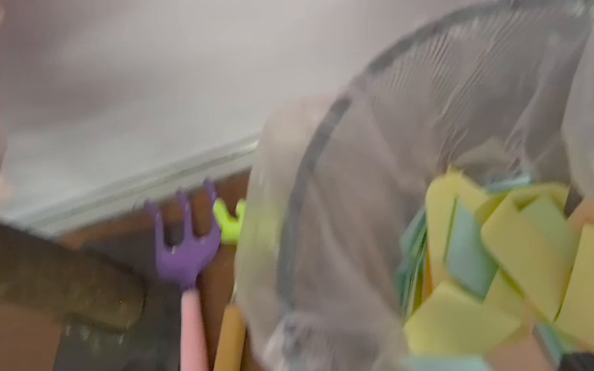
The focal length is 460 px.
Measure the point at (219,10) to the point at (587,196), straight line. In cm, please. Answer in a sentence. The actual distance between the point at (219,10) and the point at (587,196) is close to 30.5 cm.
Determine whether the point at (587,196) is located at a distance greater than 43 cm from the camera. nope
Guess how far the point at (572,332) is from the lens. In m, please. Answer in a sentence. From where the picture was taken, the point at (572,332) is about 0.294 m away.
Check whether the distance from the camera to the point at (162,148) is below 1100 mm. yep
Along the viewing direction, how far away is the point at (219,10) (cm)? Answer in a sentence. The camera is separated from the point at (219,10) by 38.1 cm.
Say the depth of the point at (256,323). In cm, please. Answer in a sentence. The depth of the point at (256,323) is 19.0 cm.
